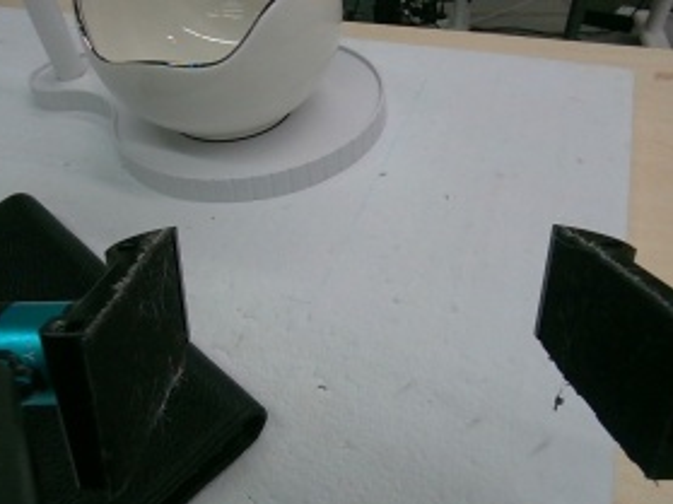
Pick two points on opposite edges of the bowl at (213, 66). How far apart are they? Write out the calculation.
Real size ~ 11.2 cm
Opposite edges: (95, 69), (324, 69)
Size in pixels = 324 - 95 = 229 px
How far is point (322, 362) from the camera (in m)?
0.21
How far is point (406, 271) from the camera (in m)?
0.24
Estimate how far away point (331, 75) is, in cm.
33.5
